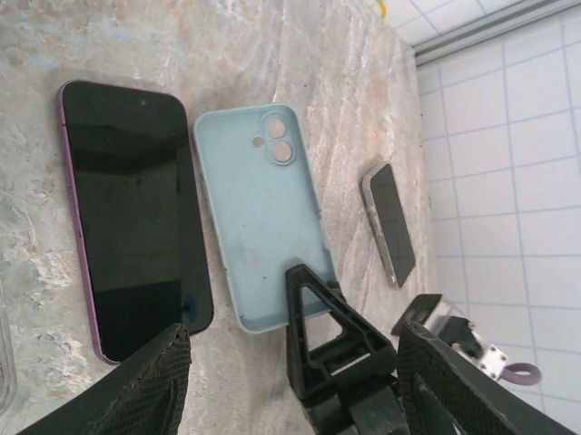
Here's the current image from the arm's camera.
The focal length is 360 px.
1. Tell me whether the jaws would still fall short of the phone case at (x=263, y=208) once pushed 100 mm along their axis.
Yep.
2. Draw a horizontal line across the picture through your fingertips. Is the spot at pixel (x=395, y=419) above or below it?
In the picture, the spot at pixel (x=395, y=419) is below the fingertips.
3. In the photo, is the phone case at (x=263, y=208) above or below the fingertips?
The phone case at (x=263, y=208) appears above the fingertips in the photo.
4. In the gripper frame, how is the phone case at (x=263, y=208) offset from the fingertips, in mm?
It's 20 mm to the left, 34 mm down and 153 mm forward.
